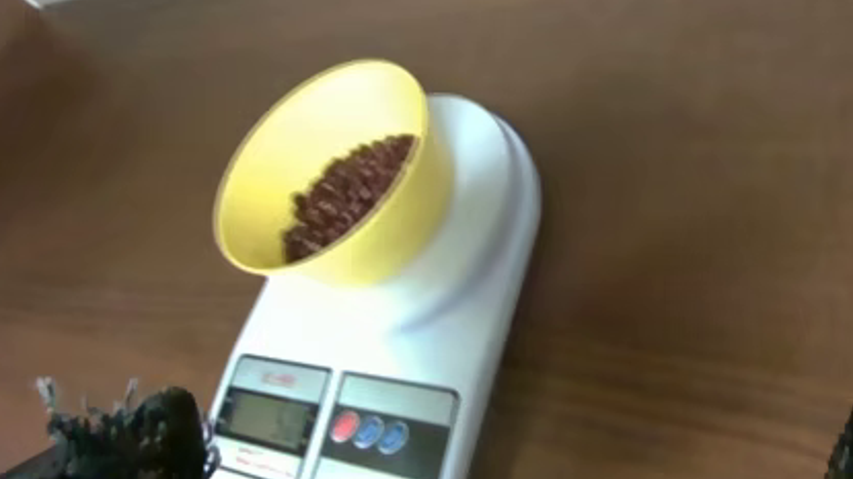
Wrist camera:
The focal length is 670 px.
Query: Teleop check — nudging the hand 90 mm forward, would it still be short of the scale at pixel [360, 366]? (Y/N)
Result: Y.
Query: Give the straight-line distance between the bowl at pixel [356, 103] and the tool tip. Give it in mm. Digits only.
Result: 287
Query: Which way is the scale from the gripper, left or right?
Result: left
